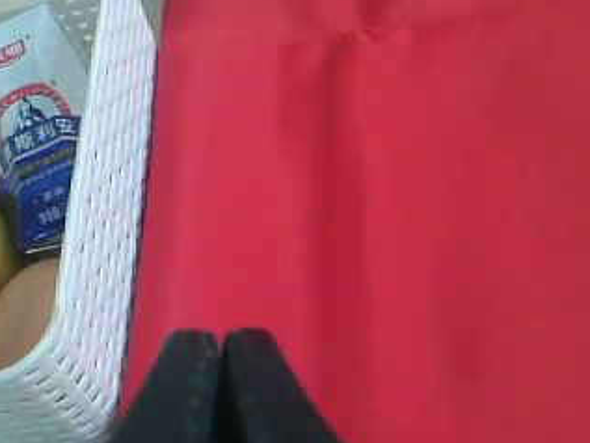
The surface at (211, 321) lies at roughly 32.5 centimeters from the camera.
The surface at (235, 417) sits 9.6 centimeters from the camera.
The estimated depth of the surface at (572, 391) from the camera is 29.5 centimeters.
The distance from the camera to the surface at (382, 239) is 33.9 centimeters.
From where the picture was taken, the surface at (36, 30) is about 36.3 centimeters away.
